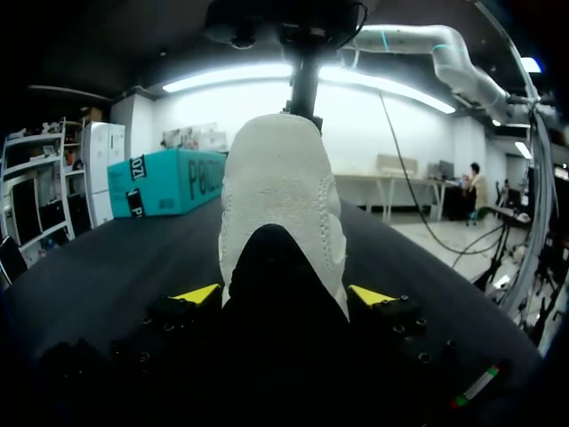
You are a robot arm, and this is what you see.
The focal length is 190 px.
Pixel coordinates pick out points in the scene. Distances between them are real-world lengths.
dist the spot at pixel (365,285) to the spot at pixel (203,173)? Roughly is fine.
Roughly 51 cm
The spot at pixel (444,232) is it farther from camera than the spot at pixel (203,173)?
Yep
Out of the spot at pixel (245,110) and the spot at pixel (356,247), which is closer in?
The spot at pixel (356,247)
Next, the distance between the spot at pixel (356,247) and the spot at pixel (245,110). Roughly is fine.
Roughly 323 cm
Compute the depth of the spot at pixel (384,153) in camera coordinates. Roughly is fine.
Roughly 295 cm
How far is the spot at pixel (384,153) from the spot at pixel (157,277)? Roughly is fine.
Roughly 362 cm
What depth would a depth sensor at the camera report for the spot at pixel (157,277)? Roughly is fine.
Roughly 15 cm
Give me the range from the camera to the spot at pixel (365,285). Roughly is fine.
Roughly 15 cm
